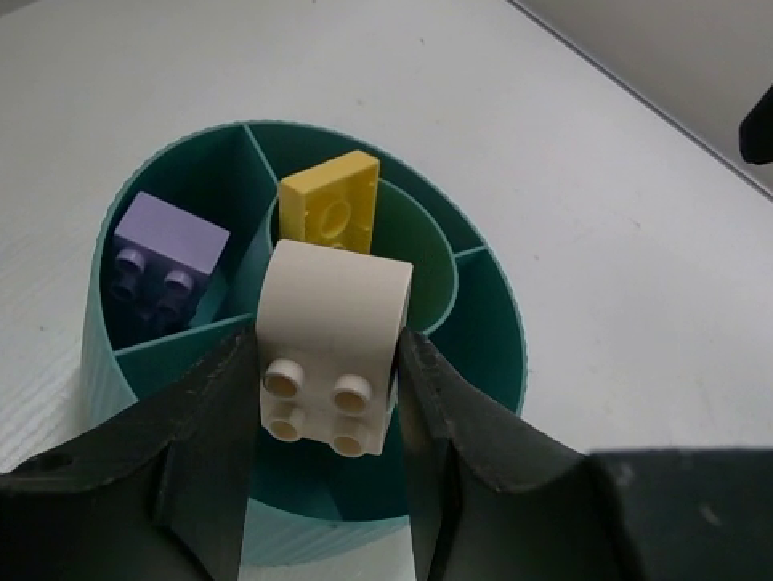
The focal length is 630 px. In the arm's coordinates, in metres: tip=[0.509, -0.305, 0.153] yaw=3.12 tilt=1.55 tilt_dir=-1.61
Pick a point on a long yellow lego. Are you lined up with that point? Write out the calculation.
Long yellow lego: at (326, 201)
Spot straight below the gripper: (326, 343)
Error right in the image ≈ 0.000 m
Error up in the image ≈ 0.048 m
Image right, in the arm's axes = (cos(yaw), sin(yaw)) = (cos(3.12), sin(3.12)) = (-1.000, 0.022)
Image up, in the arm's axes = (-sin(yaw), cos(yaw)) = (-0.022, -1.000)
Move = error right × image right + error up × image up = 0.000 × (-1.000, 0.022) + 0.048 × (-0.022, -1.000) = (-0.001, -0.048) m
Target = tip + move = (0.509, -0.305) + (-0.001, -0.048) = (0.508, -0.353) m
Length of the move = √((-0.001)² + (-0.048)²) = 0.048 m
Lined up (within 0.02 m)? 0.048 ≥ 0.02, so no
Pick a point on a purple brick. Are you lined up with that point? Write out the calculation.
Purple brick: at (170, 249)
Spot straight below the gripper: (326, 343)
Error right in the image ≈ -0.038 m
Error up in the image ≈ 0.045 m
Image right, in the arm's axes = (cos(yaw), sin(yaw)) = (cos(3.12), sin(3.12)) = (-1.000, 0.022)
Image up, in the arm's axes = (-sin(yaw), cos(yaw)) = (-0.022, -1.000)
Move = error right × image right + error up × image up = -0.038 × (-1.000, 0.022) + 0.045 × (-0.022, -1.000) = (0.037, -0.046) m
Target = tip + move = (0.509, -0.305) + (0.037, -0.046) = (0.546, -0.351) m
Length of the move = √(0.037² + (-0.046)²) = 0.059 m
Lined up (within 0.02 m)? 0.059 ≥ 0.02, so no
